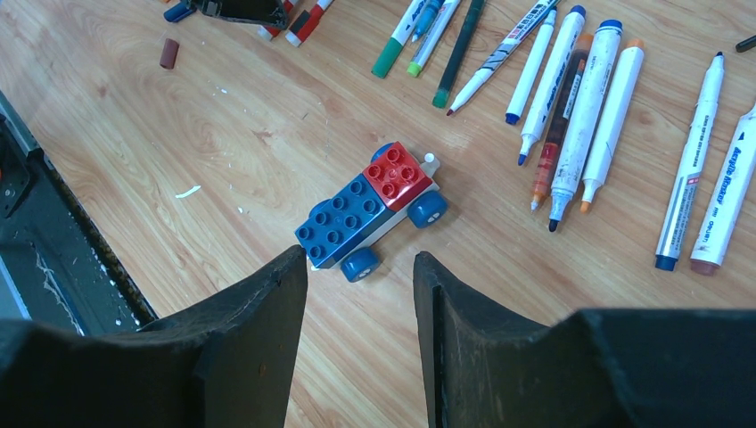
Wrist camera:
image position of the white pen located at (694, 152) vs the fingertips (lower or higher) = higher
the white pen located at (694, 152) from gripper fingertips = 0.206 m
